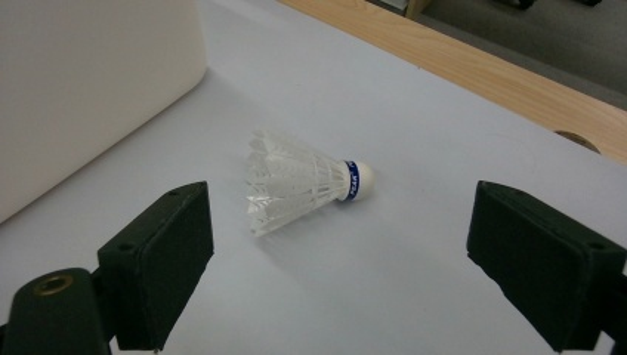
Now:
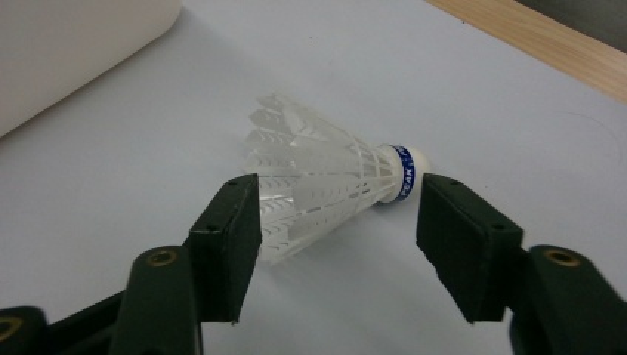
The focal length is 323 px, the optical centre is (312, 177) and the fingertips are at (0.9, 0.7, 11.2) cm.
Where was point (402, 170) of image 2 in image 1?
[350, 177]
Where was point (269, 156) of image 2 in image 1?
[263, 169]
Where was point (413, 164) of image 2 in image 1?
[358, 173]
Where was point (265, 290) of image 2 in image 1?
[256, 261]
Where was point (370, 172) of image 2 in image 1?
[324, 178]
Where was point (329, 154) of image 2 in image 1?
[292, 166]
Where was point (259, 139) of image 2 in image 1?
[256, 159]
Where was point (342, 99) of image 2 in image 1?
[318, 129]
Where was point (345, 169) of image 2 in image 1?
[304, 176]
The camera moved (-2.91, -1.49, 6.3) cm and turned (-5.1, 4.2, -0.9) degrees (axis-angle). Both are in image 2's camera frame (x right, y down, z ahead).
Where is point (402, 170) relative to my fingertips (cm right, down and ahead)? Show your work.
Match in image 1: (350, 177)
Lens distortion: small
With the camera's turn undone = (350, 177) rotated by (5.1, -4.2, 0.9) degrees = (326, 149)
Shift in x = 326 - 402 = -76 px
Pixels from centre = 326 - 312 = 14 px
Depth = (focal length · move right - pixels from centre · move ahead) / shift = (323 · (-2.91) - 14 · 6.3) / (-76) = (-939.93 - 88.2) / (-76) = -1028.13 / (-76) = 13.5 cm
Right of the camera = (x - centre x) · depth / focal length = (402 - 312) · 13.5 / 323 = 3.8 cm
Down from the camera = (y - centre y) · depth / focal length = (170 - 177) · 13.5 / 323 = -0.3 cm
Offset = (right, down, depth) - fingertips = (3.8, -0.3, 13.5) - (0.9, 0.7, 11.2) = (2.9, -1.0, 2.3) cm
Between the fingers? no
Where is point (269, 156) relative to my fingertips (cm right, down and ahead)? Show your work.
Match in image 1: (263, 169)
Lens distortion: small
With the camera's turn undone = (263, 169) rotated by (5.1, -4.2, 0.9) degrees = (238, 139)
Shift in x = 238 - 269 = -31 px
Pixels from centre = 238 - 312 = -74 px
Depth = (focal length · move right - pixels from centre · move ahead) / shift = (323 · (-2.91) - (-74) · 6.3) / (-31) = (-939.93 - (-466.2)) / (-31) = -473.73 / (-31) = 15.3 cm
Right of the camera = (x - centre x) · depth / focal length = (269 - 312) · 15.3 / 323 = -2.0 cm
Down from the camera = (y - centre y) · depth / focal length = (156 - 177) · 15.3 / 323 = -1.0 cm
Offset = (right, down, depth) - fingertips = (-2.0, -1.0, 15.3) - (0.9, 0.7, 11.2) = (-2.9, -1.7, 4.1) cm
Between the fingers? no
